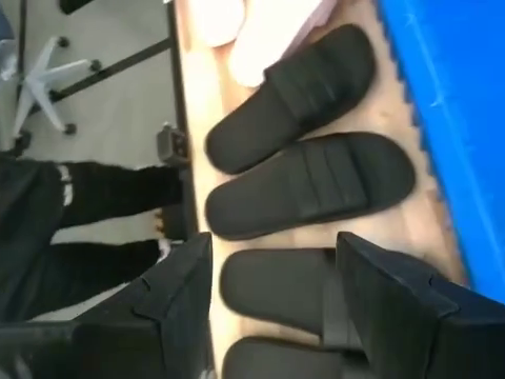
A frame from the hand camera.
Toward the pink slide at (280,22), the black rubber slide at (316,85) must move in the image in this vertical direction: up.
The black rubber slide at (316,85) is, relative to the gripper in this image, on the right.
